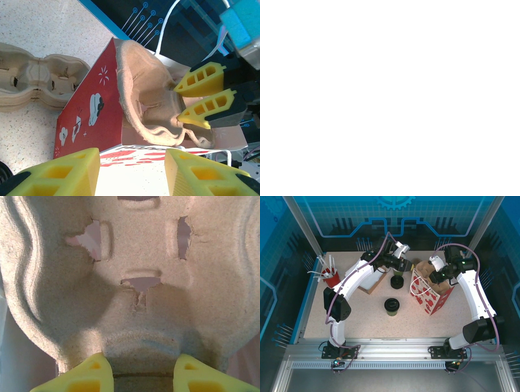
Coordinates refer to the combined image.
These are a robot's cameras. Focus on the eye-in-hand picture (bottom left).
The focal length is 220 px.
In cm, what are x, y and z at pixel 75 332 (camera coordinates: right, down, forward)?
(-2.3, 1.6, 9.4)

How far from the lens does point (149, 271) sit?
0.392 ft

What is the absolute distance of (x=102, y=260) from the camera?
119 mm

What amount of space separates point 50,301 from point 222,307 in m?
0.071

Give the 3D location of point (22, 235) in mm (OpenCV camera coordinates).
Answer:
(-39, -21, 80)

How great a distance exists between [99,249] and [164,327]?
5.6 cm

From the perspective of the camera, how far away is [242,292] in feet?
0.269

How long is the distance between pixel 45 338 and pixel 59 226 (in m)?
0.046

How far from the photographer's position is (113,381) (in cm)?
7.1

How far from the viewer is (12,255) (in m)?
0.081

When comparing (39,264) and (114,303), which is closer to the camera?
(39,264)

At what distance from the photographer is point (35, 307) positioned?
8.7 cm

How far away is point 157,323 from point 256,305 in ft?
0.127

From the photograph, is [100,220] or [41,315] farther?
[100,220]

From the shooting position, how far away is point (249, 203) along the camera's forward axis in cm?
7.4

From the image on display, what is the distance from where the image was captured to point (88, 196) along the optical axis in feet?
0.337
